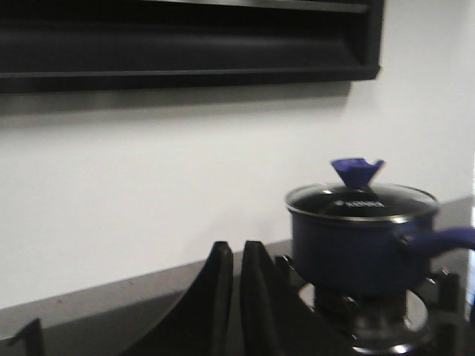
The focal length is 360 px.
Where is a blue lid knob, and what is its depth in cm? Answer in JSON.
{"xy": [355, 172], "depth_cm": 40.7}
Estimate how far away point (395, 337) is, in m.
0.38
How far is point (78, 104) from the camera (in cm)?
52.0
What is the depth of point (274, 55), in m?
0.59
